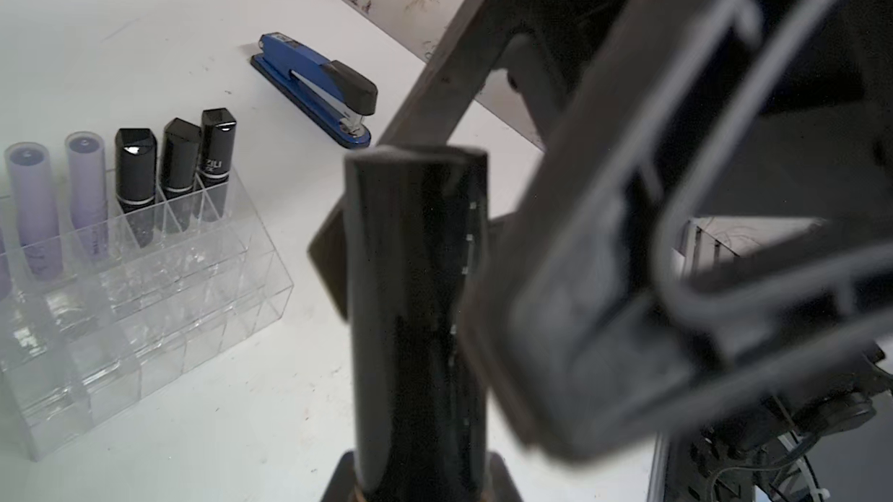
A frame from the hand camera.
**I'd like to know the width of the blue stapler at (318, 87).
[a] 3 centimeters
[b] 2 centimeters
[c] 6 centimeters**
c

**Give me the longest visible dimension of the blue stapler at (318, 87).
[a] 7 centimeters
[b] 14 centimeters**
b

**Estimate the camera's range to the blue stapler at (318, 87).
[a] 90 centimeters
[b] 50 centimeters
[c] 15 centimeters
[d] 27 centimeters**
b

**From where this photo was taken, how far away is the organizer at (191, 349)?
[a] 30 centimeters
[b] 15 centimeters**
a

